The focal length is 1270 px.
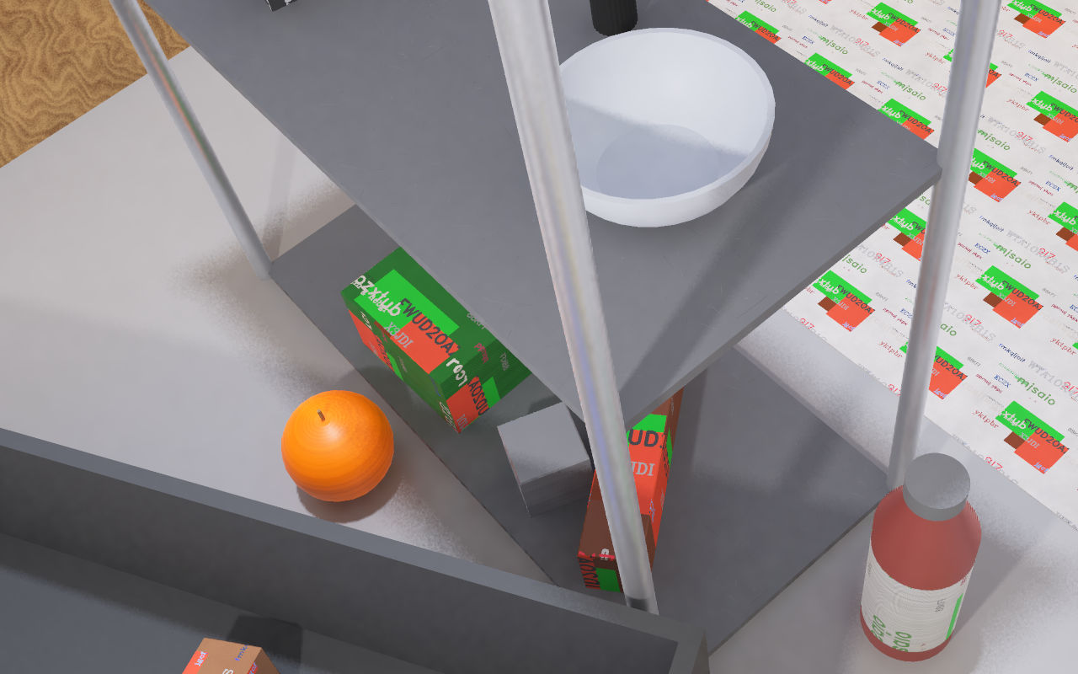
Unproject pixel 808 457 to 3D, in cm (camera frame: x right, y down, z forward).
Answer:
(17.0, 7.6, 80.3)

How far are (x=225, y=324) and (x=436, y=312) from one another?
0.655 ft

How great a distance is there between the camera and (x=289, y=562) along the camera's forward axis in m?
0.69

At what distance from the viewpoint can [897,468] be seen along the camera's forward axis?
755 millimetres

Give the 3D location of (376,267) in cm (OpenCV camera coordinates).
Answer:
(-11.0, -4.7, 86.3)

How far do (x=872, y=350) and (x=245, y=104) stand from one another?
1.17 metres

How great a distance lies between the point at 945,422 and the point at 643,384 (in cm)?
146.0

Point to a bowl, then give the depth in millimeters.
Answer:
(665, 124), 576 millimeters

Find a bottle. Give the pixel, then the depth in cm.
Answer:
(920, 559), 62.8 cm

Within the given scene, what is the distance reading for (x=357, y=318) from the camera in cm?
86.6

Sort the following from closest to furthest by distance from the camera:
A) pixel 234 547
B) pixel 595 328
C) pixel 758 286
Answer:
pixel 595 328, pixel 758 286, pixel 234 547

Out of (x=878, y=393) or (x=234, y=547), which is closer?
(x=234, y=547)

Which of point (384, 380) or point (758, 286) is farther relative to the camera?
point (384, 380)

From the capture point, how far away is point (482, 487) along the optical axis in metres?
0.83

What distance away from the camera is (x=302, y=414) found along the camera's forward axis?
80.9 centimetres

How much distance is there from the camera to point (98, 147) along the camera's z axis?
107.5 cm

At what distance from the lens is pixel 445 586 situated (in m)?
0.63

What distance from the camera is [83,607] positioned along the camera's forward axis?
823mm

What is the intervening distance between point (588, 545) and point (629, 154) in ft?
0.87
